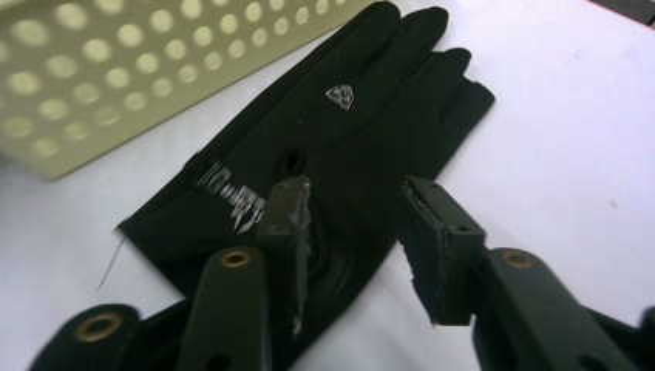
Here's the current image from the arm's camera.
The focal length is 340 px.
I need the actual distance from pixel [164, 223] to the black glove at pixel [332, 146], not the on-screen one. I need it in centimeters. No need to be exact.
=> 8 centimetres
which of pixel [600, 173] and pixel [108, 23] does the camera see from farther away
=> pixel [600, 173]
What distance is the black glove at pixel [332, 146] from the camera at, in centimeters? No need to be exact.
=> 16 centimetres
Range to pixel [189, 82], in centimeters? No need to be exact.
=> 18 centimetres
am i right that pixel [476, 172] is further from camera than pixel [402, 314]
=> yes
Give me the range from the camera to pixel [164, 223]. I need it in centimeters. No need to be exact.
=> 15 centimetres
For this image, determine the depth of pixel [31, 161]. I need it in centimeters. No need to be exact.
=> 16 centimetres
